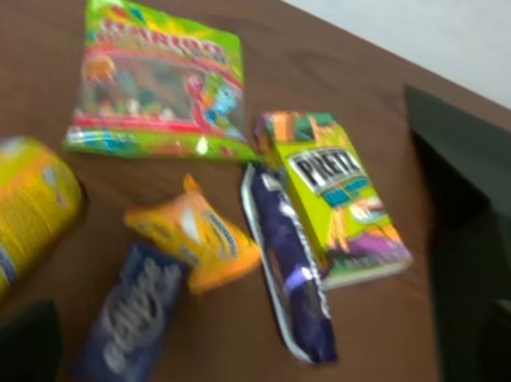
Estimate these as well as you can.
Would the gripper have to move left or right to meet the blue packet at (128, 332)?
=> Left.
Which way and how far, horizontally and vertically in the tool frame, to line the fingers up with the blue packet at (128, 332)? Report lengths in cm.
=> 7.2 centimetres left / 11.3 centimetres down.
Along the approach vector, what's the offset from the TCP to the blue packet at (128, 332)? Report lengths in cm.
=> 10.4 centimetres.
